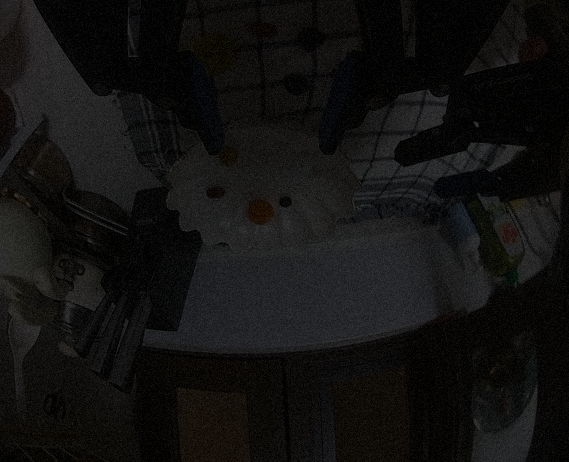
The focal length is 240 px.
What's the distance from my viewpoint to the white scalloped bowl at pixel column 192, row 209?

14.6 inches.

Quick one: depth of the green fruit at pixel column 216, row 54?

6.9 inches.

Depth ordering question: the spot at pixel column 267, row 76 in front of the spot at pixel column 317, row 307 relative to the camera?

Yes.

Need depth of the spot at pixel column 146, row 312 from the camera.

10.0 inches.

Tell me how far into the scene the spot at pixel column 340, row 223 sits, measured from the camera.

19.8 inches.

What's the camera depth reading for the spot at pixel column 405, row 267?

18.6 inches.

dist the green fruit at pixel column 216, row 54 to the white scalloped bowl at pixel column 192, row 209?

9.9 inches.

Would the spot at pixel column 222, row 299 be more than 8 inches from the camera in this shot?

Yes.

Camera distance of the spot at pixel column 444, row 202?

18.2 inches.

